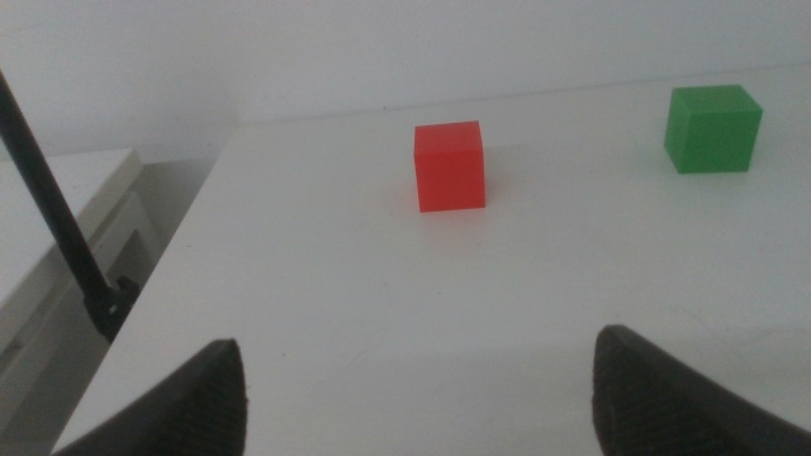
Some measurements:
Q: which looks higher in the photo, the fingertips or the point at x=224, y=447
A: The fingertips.
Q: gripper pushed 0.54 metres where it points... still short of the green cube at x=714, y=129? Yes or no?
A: No.
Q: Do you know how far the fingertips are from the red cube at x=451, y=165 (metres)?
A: About 0.319 metres.
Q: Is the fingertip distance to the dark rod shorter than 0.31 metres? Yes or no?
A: No.
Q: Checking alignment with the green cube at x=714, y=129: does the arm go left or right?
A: Right.
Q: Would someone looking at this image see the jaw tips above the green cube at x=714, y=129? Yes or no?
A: No.
